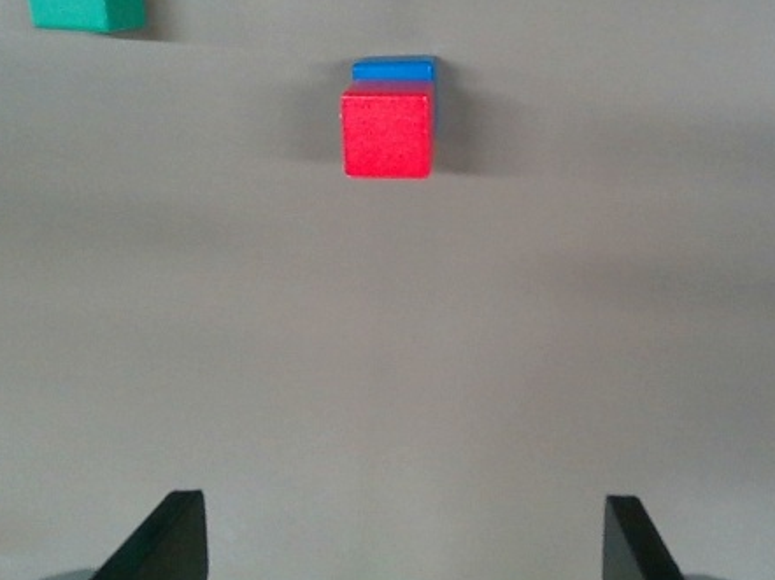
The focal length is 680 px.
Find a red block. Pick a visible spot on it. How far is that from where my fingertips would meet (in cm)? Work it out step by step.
Where the fingertips would meet: pixel (412, 512), depth ≈ 16.4 cm
Red block: pixel (388, 114), depth ≈ 38.6 cm
Ahead = object depth - fingertip depth = 38.6 - 16.4 = 22.2 cm
Right of the fingertips ≈ -2.8 cm
Down from the fingertips ≈ -14.6 cm
Straight-line distance = √(ahead² + right² + down²) = √(22.2² + (-2.8)² + (-14.6)²) = 26.7 cm
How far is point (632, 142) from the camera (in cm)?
47.8
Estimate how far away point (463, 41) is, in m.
0.455
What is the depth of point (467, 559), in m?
0.640
